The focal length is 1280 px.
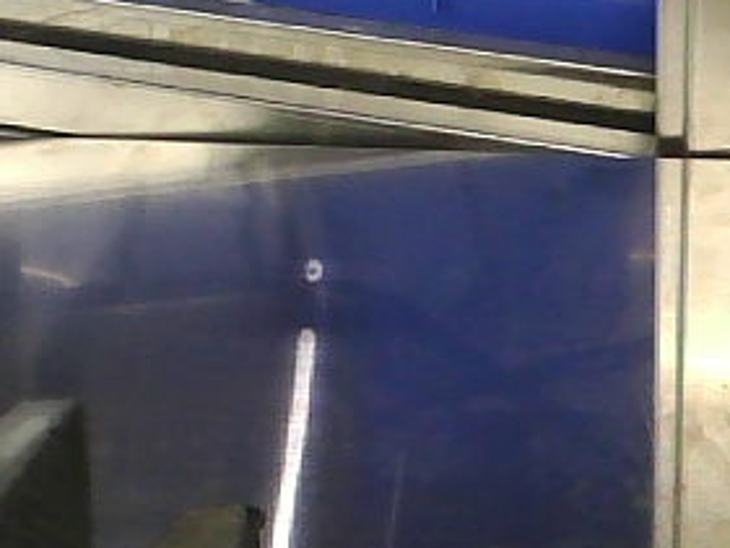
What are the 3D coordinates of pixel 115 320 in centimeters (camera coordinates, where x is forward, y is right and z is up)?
(59.5, -11.3, -2.1)

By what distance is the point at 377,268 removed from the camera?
1.989 feet

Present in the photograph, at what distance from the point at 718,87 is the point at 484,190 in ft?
0.424

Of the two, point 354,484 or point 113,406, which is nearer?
point 354,484

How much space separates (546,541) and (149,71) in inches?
15.63

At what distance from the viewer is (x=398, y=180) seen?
2.204ft

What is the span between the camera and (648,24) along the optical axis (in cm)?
72.6

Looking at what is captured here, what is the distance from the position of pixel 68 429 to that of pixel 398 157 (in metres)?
0.581

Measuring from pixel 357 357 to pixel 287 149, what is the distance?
0.642ft

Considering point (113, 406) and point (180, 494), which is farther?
point (113, 406)

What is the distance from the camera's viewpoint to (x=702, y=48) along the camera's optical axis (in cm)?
62.5

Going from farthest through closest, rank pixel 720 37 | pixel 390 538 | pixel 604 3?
pixel 604 3 > pixel 720 37 > pixel 390 538

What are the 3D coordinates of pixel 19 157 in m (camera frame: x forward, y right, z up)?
(0.733, -0.194, 0.066)

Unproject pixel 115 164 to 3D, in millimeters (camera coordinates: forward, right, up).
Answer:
(722, -139, 61)

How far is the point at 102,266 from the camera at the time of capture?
63.5 centimetres

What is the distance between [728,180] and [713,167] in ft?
0.054

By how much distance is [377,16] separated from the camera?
2.519ft

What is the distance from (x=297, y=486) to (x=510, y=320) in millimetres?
128

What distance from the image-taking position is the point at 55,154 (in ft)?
2.412

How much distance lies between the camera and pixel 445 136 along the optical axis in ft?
2.303

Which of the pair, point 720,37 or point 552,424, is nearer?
point 552,424

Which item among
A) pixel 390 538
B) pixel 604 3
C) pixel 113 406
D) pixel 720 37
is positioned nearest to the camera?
pixel 390 538

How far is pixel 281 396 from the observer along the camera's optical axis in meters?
0.533
